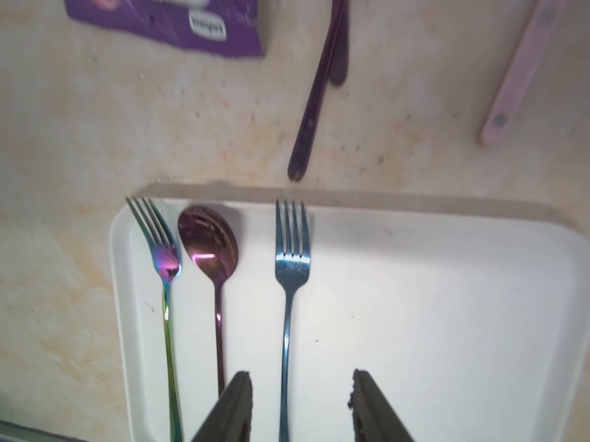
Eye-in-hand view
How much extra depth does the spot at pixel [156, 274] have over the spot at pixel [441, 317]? 36 mm
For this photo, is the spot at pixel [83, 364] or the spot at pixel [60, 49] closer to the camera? The spot at pixel [60, 49]
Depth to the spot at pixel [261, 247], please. 169 mm
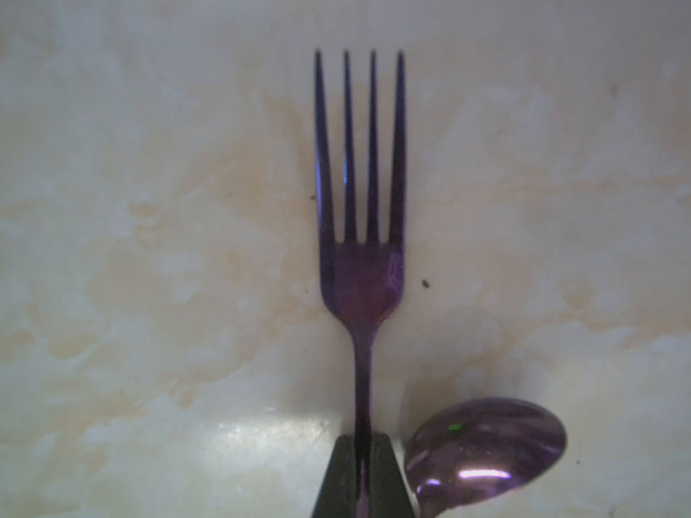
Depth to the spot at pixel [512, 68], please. 72 mm
